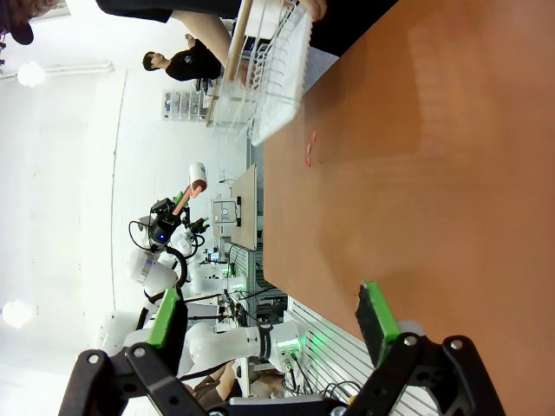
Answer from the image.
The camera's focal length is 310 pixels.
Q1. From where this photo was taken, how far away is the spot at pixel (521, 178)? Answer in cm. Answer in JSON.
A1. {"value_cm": 26.3}

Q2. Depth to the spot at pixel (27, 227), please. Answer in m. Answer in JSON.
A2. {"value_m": 2.659}

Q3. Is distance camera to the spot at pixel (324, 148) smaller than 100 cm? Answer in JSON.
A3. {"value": true}

